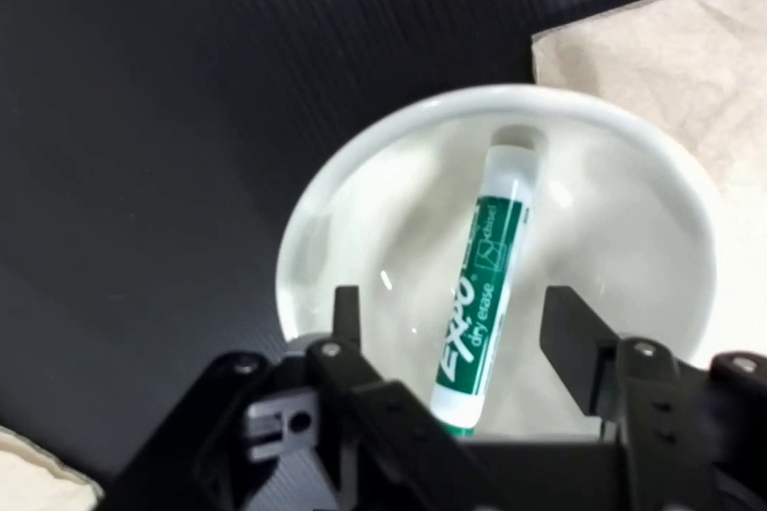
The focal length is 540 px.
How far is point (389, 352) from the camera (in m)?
0.200
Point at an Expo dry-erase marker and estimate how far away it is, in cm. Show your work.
Position in the image: (486, 285)
Edge pixels: (458, 284), (509, 295)
Apparent span = sqrt((509 - 458)**2 + (295 - 284)**2) = 52 px
True span ~ 1.6 cm
Distance = focal length * true span / apparent span = 540 * 1.6 / 52 = 16.6 cm
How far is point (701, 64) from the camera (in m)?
0.174
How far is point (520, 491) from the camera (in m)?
0.084
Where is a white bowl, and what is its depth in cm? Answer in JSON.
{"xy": [633, 233], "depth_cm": 17.6}
